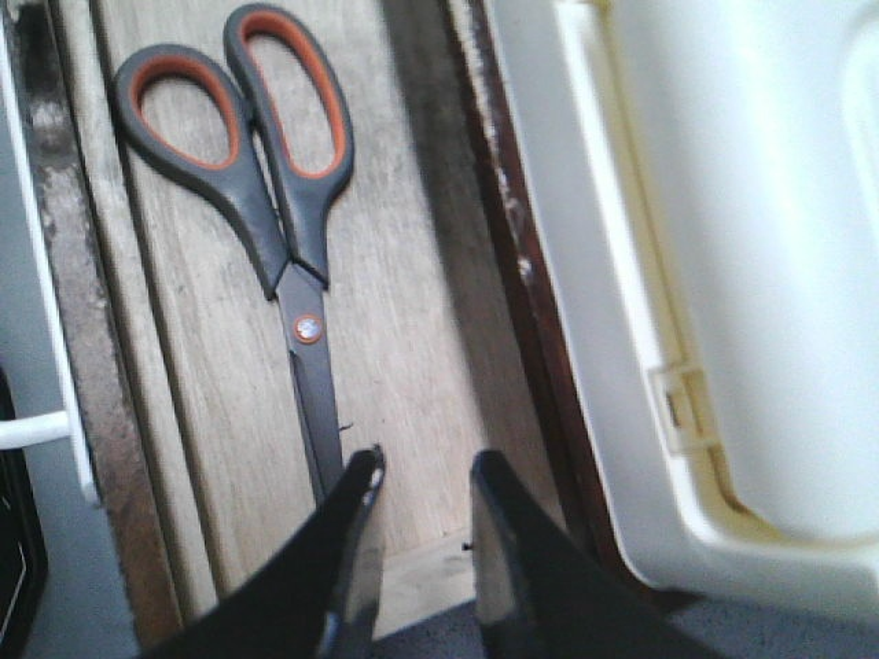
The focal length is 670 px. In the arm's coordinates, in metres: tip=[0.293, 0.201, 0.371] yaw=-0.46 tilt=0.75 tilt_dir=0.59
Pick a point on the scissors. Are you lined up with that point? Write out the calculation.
Scissors: at (289, 260)
Where the gripper would land, going straight down: (448, 497)
Error right in the image ≈ -0.004 m
Error up in the image ≈ 0.086 m
Image right, in the arm's axes = (cos(yaw), sin(yaw)) = (cos(-0.46), sin(-0.46)) = (0.896, -0.444)
Image up, in the arm's axes = (-sin(yaw), cos(yaw)) = (0.444, 0.896)
Move = error right × image right + error up × image up = -0.004 × (0.896, -0.444) + 0.086 × (0.444, 0.896) = (0.035, 0.079) m
Target = tip + move = (0.293, 0.201) + (0.035, 0.079) = (0.328, 0.280) m
Distance to move = √(0.035² + 0.079²) = 0.086 m
Lined up (within 0.02 m)? 0.086 ≥ 0.02, so no
